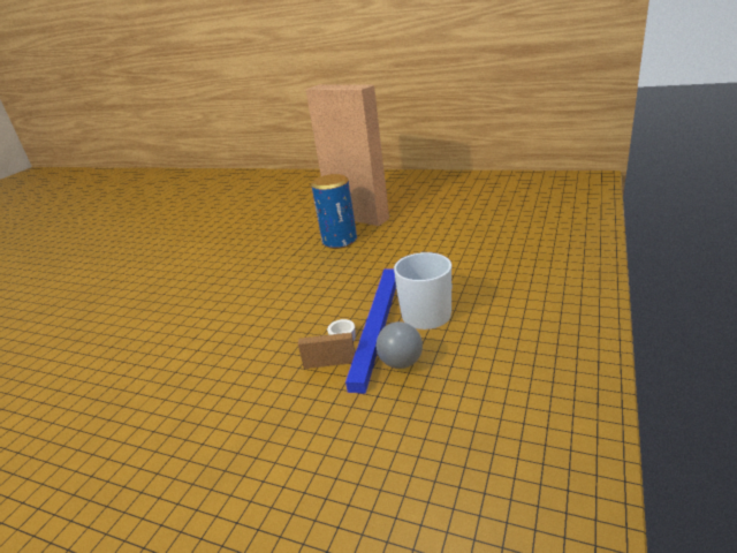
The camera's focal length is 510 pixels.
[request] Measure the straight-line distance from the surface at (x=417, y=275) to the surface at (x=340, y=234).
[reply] about 0.236 m
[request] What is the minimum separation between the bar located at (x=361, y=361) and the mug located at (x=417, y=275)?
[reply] about 0.019 m
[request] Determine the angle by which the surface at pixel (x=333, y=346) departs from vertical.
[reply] about 2 deg
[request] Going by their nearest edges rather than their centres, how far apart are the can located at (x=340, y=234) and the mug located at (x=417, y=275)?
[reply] about 0.213 m
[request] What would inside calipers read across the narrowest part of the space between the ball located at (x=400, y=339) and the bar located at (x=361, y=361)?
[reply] about 0.008 m
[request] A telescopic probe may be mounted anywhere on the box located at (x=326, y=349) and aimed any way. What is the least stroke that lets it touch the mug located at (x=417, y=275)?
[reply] about 0.089 m
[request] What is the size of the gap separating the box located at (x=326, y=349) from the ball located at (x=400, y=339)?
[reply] about 0.030 m
